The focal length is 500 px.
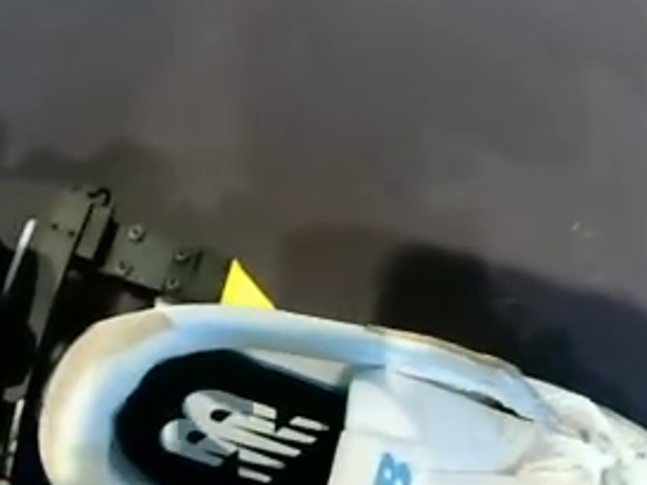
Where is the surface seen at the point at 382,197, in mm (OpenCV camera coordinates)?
(29, -23, 251)

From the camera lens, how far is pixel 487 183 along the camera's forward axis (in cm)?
26.5

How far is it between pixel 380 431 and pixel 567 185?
0.215m

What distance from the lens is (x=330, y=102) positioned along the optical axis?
0.855ft

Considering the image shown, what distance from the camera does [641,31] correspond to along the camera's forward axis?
339 millimetres

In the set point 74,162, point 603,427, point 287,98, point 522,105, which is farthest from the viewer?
point 522,105

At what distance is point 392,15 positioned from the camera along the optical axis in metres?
0.285

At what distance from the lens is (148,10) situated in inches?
10.23

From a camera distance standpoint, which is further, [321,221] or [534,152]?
[534,152]

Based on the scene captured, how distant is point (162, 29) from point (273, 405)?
214 millimetres

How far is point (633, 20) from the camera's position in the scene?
34.2 cm

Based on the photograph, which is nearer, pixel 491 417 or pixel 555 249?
pixel 491 417

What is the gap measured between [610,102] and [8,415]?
38.2 centimetres

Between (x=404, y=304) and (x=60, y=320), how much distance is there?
15.5 centimetres

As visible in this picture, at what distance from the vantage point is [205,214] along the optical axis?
234 mm

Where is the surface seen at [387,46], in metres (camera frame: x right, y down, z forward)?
(0.034, -0.118, 0.278)

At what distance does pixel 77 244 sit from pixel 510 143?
232mm

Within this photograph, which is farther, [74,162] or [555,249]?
[555,249]

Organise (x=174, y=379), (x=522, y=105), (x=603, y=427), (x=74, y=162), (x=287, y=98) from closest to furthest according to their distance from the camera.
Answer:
1. (x=603, y=427)
2. (x=174, y=379)
3. (x=74, y=162)
4. (x=287, y=98)
5. (x=522, y=105)

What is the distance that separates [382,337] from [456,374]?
2.4 cm

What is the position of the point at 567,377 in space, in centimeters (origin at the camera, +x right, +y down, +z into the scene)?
(13.4, 7.1, 24.3)

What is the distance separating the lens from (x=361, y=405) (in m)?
0.134

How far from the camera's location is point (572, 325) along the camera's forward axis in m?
0.252
